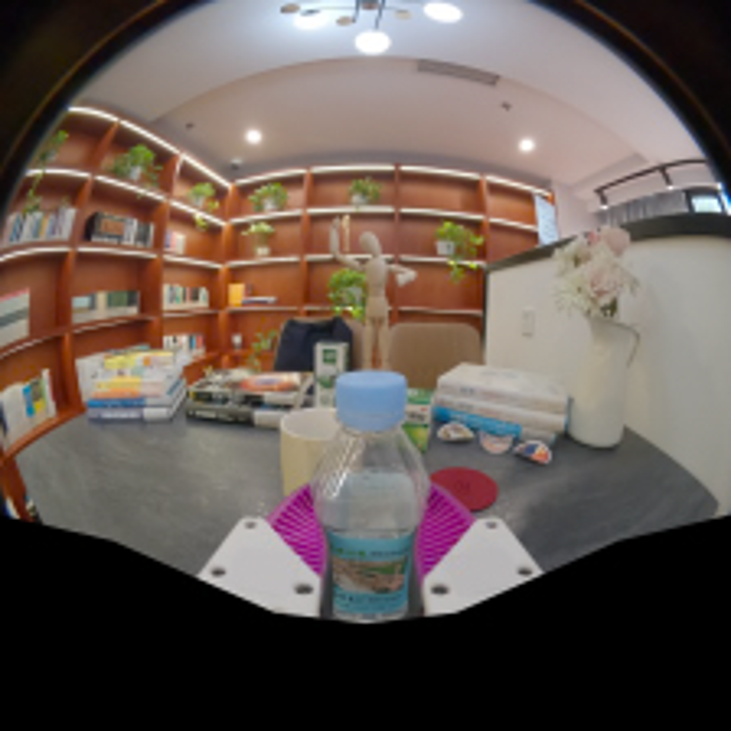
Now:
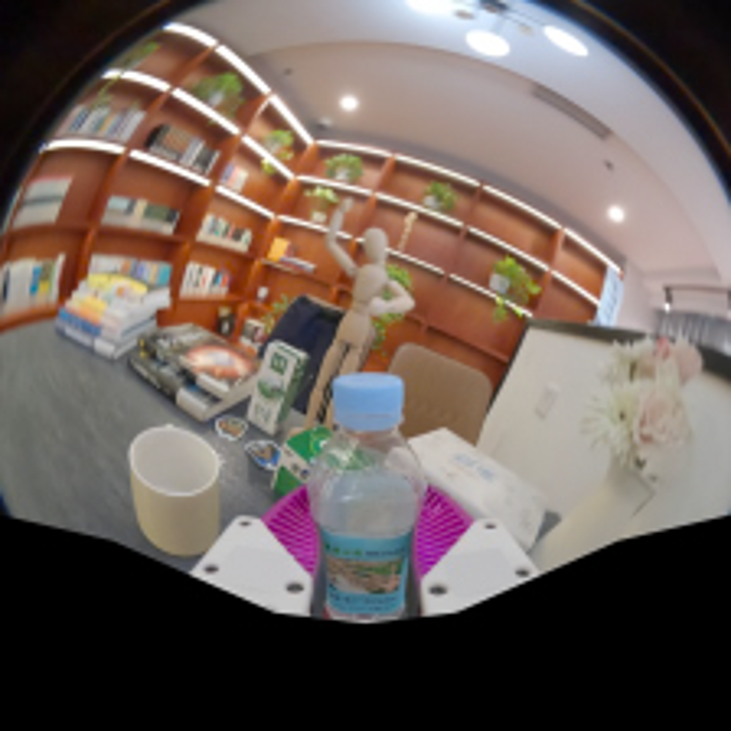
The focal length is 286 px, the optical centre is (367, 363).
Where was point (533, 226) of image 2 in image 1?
[456, 186]
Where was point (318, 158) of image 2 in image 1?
[241, 197]
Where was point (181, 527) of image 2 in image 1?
hidden
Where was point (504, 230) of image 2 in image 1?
[431, 199]
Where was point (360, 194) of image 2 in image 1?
[292, 216]
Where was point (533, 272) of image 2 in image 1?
[471, 225]
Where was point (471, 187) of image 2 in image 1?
[389, 172]
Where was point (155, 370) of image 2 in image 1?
[220, 408]
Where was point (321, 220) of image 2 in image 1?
[265, 253]
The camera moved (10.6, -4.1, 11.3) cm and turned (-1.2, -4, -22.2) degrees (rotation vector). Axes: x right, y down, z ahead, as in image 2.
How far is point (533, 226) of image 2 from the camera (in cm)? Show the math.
In image 1: (456, 186)
Lens distortion: too large to triangulate
Estimated depth ≈ 203.6 cm
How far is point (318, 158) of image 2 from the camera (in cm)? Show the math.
In image 1: (241, 197)
Lens distortion: too large to triangulate
Estimated depth ≈ 232.0 cm
